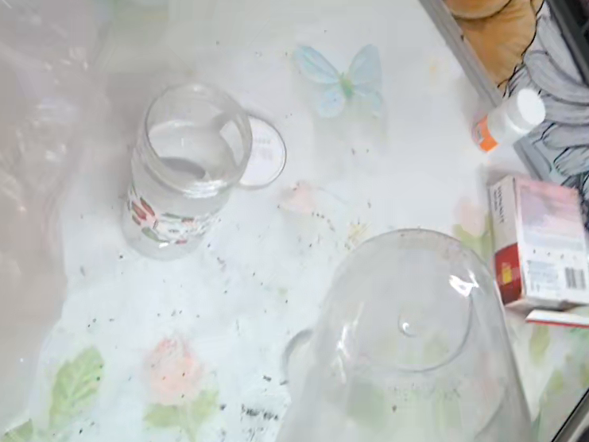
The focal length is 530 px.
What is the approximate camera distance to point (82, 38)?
0.731 ft

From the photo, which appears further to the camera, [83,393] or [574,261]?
[574,261]

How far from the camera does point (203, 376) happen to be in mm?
449

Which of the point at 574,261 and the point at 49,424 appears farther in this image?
the point at 574,261

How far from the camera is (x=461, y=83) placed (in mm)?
637

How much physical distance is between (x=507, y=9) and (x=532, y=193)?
25.3 cm

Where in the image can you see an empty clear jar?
[404,369]

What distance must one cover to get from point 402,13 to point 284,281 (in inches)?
13.99

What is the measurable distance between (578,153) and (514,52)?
0.156 m

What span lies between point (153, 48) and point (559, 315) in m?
0.472

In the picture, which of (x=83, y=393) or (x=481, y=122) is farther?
(x=481, y=122)

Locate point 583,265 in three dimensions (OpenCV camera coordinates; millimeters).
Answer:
(328, 48, 556)

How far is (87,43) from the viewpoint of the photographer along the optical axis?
22.4 centimetres

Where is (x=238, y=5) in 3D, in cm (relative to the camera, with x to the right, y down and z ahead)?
(-5.2, -20.9, 57.2)

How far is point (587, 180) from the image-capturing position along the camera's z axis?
0.664 meters

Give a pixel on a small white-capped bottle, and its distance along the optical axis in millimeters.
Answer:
[509,121], 560 millimeters

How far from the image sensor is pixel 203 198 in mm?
349

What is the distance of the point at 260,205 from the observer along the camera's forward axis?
508mm

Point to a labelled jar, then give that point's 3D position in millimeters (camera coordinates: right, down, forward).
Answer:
[178,179], at (-63, -23, 335)

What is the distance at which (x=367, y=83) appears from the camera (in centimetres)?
59.1
